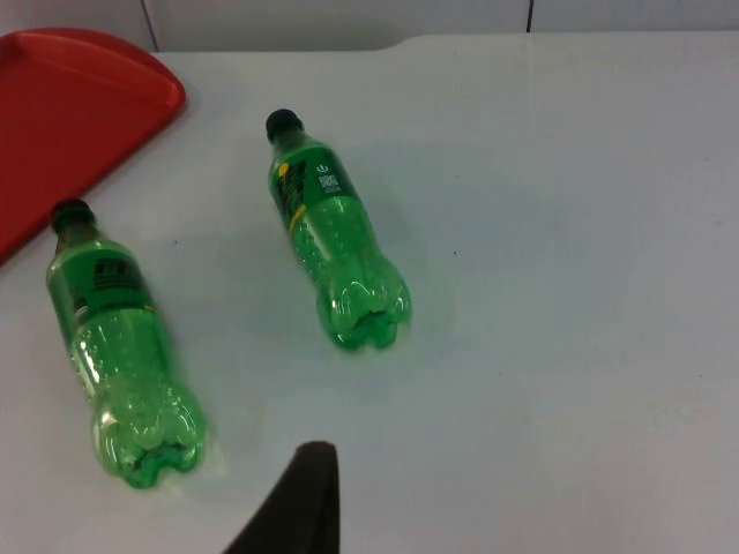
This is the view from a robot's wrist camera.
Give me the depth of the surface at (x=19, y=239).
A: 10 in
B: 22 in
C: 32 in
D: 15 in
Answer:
B
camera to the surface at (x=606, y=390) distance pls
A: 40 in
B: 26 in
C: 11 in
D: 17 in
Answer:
D
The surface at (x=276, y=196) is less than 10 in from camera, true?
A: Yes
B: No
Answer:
B
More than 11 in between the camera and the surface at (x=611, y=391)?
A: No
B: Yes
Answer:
B
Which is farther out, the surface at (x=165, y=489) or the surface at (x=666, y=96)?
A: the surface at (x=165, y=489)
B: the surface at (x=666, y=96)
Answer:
B
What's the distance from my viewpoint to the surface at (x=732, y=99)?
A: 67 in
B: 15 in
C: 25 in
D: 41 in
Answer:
C
